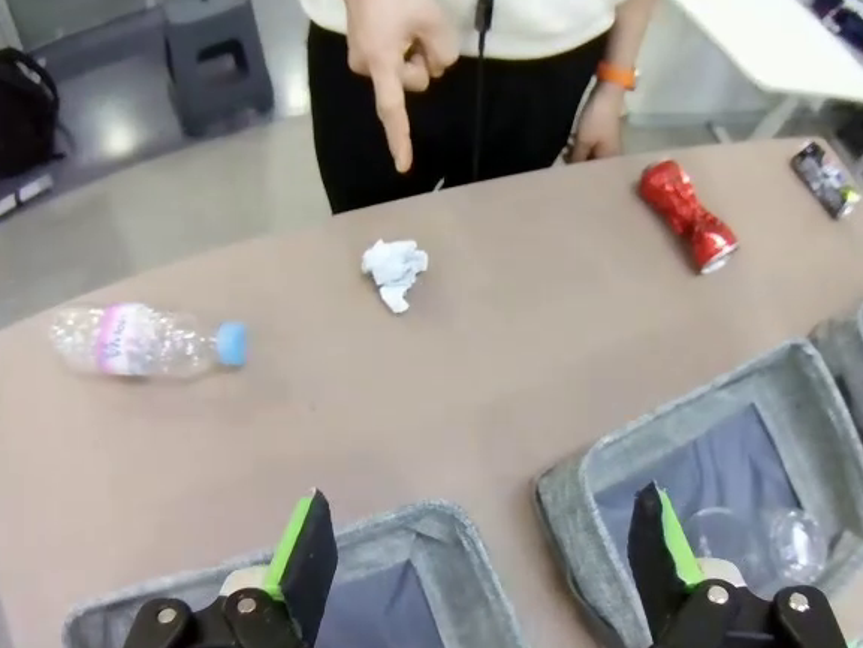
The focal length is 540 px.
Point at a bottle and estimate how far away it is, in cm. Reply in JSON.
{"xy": [147, 340], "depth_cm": 36.6}
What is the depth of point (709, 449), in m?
0.446
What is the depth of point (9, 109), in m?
1.210
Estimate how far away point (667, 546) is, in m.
0.108
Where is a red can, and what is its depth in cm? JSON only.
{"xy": [687, 216], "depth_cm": 51.4}
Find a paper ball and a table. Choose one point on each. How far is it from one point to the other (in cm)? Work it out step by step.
Paper ball: at (395, 271), depth ≈ 43.7 cm
Table: at (489, 356), depth ≈ 45.5 cm
Offset across the image ≈ 10.4 cm
Depth offset = 45.5 - 43.7 = 1.8 cm
Straight-line distance = √(offset across the image² + depth offset²) = √(10.4² + 1.8²) = 10.6 cm
